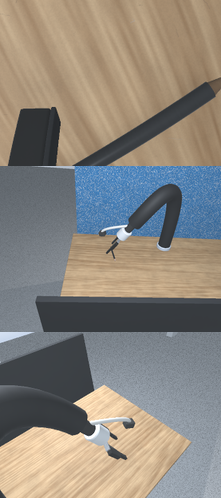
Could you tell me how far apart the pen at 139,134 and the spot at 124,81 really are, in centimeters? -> About 2.6 cm.
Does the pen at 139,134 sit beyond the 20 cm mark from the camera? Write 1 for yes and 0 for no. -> 0
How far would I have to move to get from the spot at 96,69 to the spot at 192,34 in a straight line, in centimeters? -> About 4.9 cm.
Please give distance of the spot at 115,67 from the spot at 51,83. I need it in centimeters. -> About 3.2 cm.
